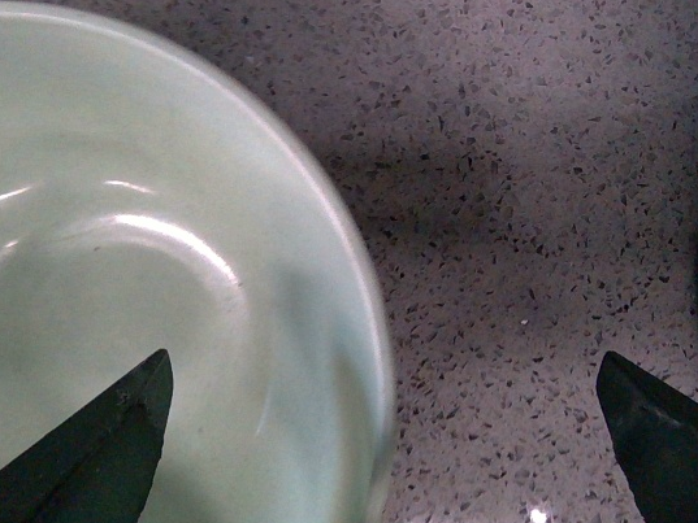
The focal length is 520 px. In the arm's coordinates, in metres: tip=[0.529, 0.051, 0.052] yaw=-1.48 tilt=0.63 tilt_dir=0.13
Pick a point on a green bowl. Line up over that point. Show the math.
Green bowl: at (117, 208)
Spot straight below the gripper: (371, 363)
Error right in the image: about -0.061 m
Error up in the image: about 0.034 m
Image right, in the arm's axes = (cos(yaw), sin(yaw)) = (cos(-1.48), sin(-1.48)) = (0.091, -0.996)
Image up, in the arm's axes = (-sin(yaw), cos(yaw)) = (0.996, 0.091)
Move = error right * image right + error up * image up = -0.061 * (0.091, -0.996) + 0.034 * (0.996, 0.091) = (0.028, 0.064) m
Goal = tip + move = (0.529, 0.051) + (0.028, 0.064) = (0.557, 0.115) m
Distance to move = sqrt(0.028^2 + 0.064^2) = 0.070 m
Lined up before moving (within 0.02 m)? 0.070 >= 0.02, so no
